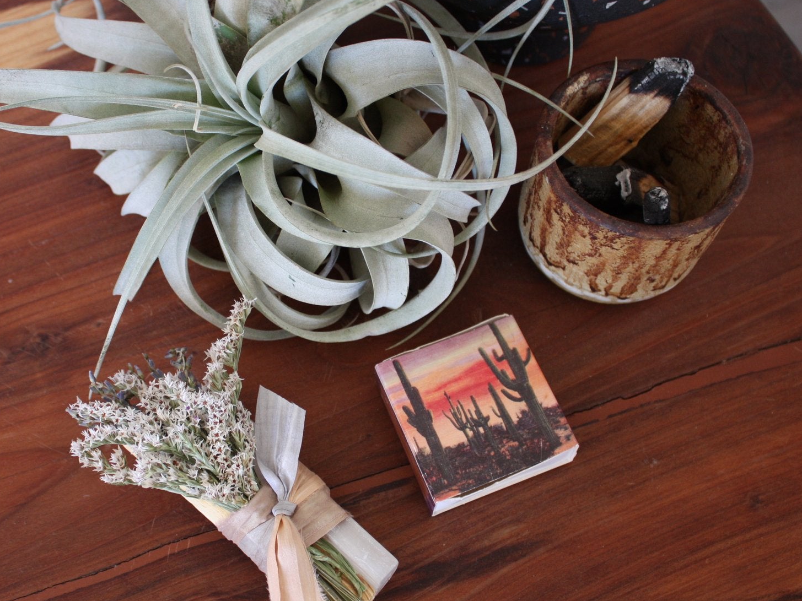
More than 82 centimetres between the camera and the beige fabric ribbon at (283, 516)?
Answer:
no
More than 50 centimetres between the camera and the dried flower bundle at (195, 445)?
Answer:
no
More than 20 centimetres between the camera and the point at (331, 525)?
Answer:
yes
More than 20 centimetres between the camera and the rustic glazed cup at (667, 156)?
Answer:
yes
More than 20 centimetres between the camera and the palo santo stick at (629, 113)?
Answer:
yes
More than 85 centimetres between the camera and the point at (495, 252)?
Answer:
no
